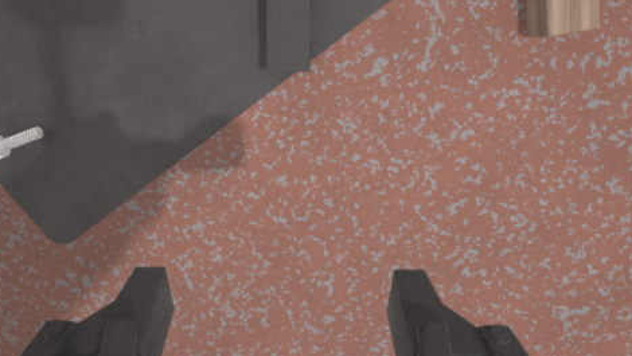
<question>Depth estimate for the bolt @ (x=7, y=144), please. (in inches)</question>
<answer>14.3</answer>
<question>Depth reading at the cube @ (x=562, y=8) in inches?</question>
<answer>12.4</answer>
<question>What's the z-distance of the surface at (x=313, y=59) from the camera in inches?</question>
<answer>14.0</answer>
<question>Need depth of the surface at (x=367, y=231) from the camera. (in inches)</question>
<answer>15.6</answer>
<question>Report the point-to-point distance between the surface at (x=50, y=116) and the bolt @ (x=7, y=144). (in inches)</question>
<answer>1.6</answer>
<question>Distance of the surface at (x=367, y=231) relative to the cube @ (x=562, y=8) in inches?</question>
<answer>8.6</answer>
